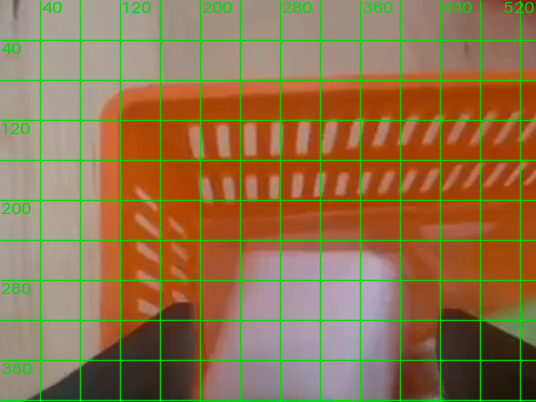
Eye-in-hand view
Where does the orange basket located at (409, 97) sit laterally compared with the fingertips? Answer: 2.2 centimetres right
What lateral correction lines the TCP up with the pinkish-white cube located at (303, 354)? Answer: 0.4 centimetres left
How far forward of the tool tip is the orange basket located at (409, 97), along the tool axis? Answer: ~3.9 centimetres
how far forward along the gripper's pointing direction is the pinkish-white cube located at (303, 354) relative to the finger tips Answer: ~1.0 centimetres
